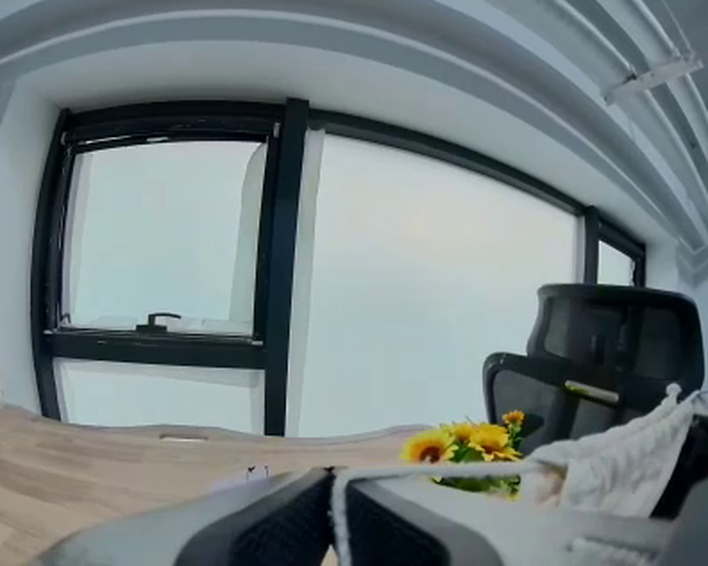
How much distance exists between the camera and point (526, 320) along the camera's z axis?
124.3 centimetres

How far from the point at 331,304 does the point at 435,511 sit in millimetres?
919

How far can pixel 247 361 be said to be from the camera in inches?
32.50

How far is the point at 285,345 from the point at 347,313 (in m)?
0.269

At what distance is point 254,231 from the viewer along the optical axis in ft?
2.861

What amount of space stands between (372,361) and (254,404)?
0.469 meters

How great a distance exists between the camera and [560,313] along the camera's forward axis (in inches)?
17.54

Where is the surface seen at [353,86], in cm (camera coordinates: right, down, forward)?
(1.1, -63.7, 80.2)

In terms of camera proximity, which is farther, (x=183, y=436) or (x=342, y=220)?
(x=342, y=220)

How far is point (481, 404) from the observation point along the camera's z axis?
45.22 inches

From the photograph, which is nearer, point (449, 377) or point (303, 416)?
point (303, 416)

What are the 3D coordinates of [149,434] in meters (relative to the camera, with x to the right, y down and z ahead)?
(-0.484, 0.349, 0.465)

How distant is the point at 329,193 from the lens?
0.981 metres

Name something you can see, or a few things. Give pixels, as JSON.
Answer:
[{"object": "gathered bag", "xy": [630, 461]}, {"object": "drawstring", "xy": [406, 475]}]

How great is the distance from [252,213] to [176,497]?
835 millimetres

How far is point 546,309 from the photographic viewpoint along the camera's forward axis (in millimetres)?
486

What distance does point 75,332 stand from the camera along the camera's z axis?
65.3 cm

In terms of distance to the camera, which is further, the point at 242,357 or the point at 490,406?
the point at 242,357
